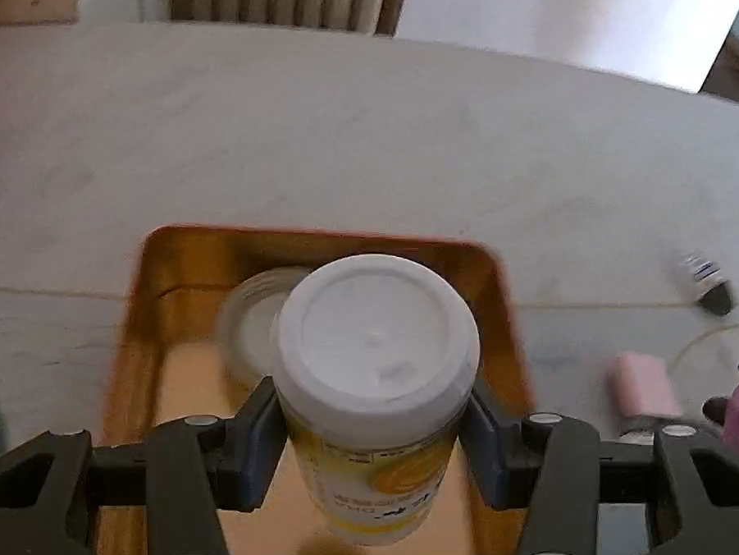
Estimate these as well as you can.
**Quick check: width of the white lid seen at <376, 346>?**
Maybe 0.040 meters.

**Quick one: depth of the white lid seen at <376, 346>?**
Maybe 0.119 meters.

